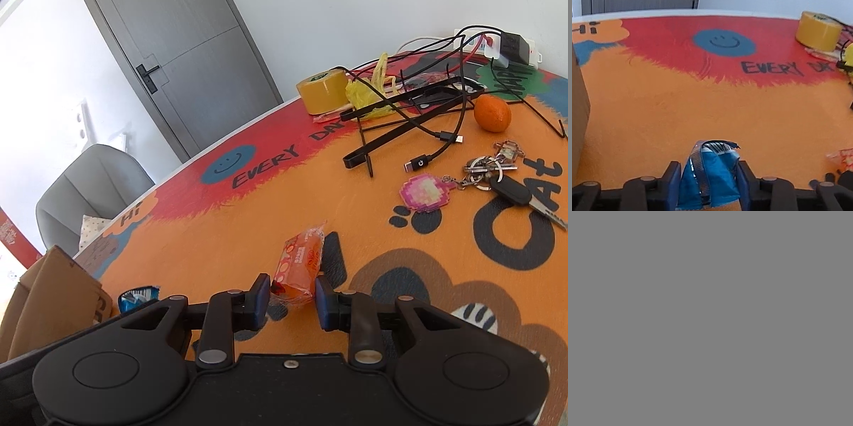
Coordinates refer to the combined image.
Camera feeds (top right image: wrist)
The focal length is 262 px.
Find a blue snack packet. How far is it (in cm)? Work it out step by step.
Pixel: (708, 179)
Edges: (707, 140), (707, 207)
Span in the image = 207 - 140 = 67 px
Physical span ≈ 3.8 cm
Distance from the camera = focal length · physical span / span in the image = 262 · 3.8 / 67 = 14.9 cm
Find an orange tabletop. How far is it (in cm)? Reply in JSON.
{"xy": [677, 109], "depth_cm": 24.8}
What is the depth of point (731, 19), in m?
0.455
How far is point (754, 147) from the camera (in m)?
0.226
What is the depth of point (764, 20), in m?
0.487
